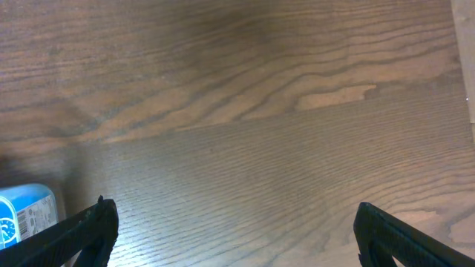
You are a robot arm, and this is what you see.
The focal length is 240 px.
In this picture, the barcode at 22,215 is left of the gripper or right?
Left
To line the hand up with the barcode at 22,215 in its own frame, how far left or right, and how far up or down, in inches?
Left 6.9 inches, down 2.8 inches
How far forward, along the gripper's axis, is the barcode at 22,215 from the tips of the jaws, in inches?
About 3.0 inches
